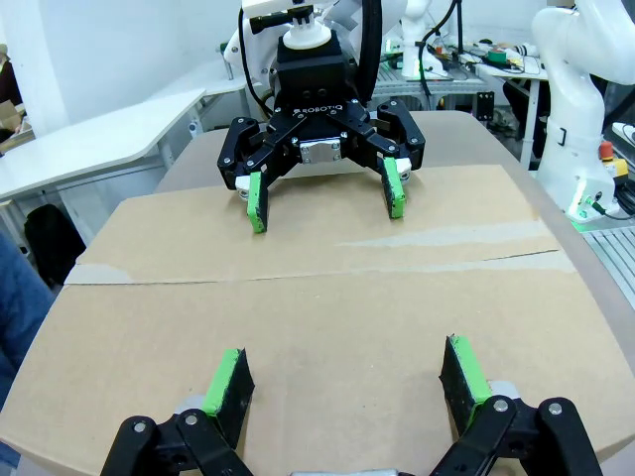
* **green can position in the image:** not in frame
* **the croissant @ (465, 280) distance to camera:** not in this picture
